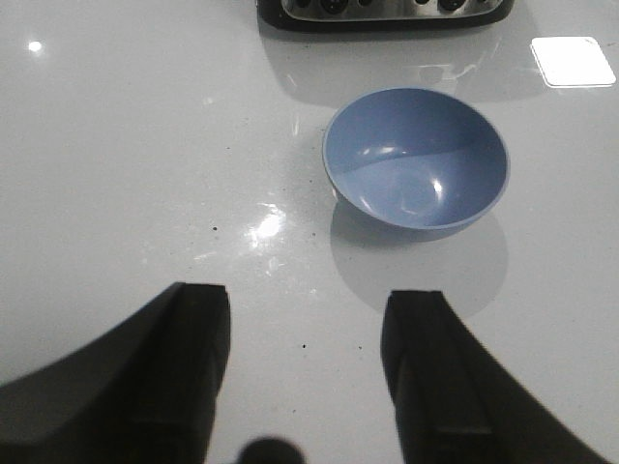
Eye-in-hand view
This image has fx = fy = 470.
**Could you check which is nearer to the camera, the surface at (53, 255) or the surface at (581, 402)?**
the surface at (581, 402)

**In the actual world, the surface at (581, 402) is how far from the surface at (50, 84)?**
about 51.2 cm

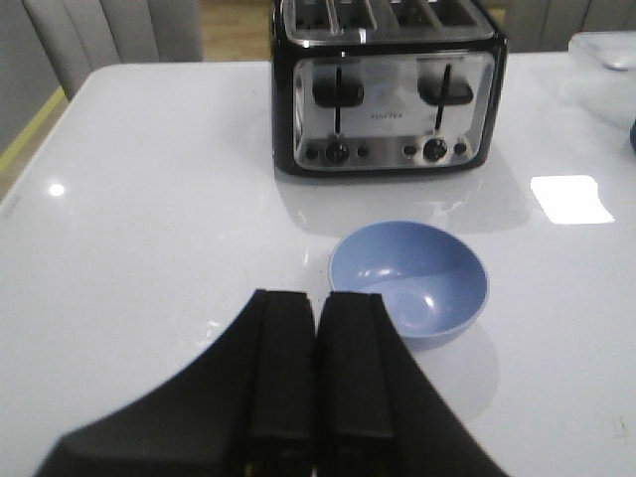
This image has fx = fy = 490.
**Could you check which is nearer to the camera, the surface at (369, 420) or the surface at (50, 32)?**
the surface at (369, 420)

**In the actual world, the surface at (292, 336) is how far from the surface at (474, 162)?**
about 52.9 cm

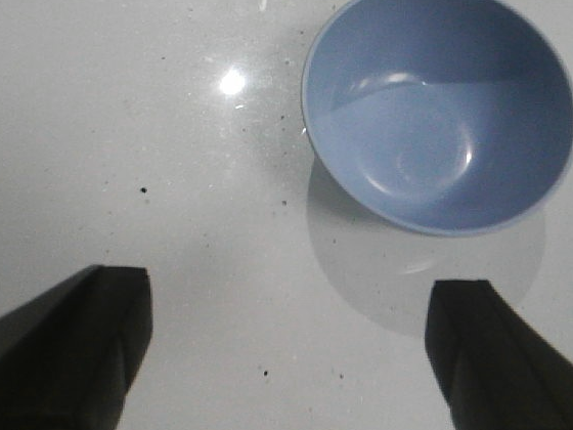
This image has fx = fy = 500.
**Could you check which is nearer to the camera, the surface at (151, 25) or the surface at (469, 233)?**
the surface at (469, 233)

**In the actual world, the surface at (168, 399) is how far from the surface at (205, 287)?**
about 5.6 cm

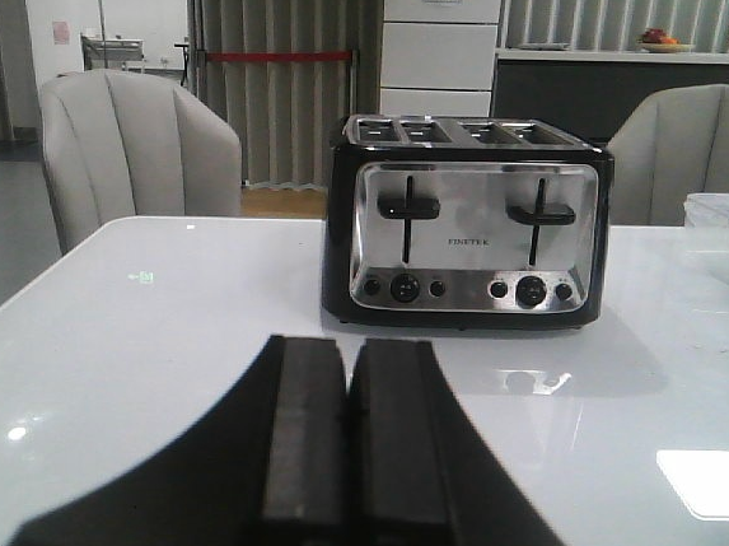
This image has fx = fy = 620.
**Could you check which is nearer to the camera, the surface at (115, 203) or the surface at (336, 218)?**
the surface at (336, 218)

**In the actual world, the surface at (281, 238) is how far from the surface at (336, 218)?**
about 29.6 cm

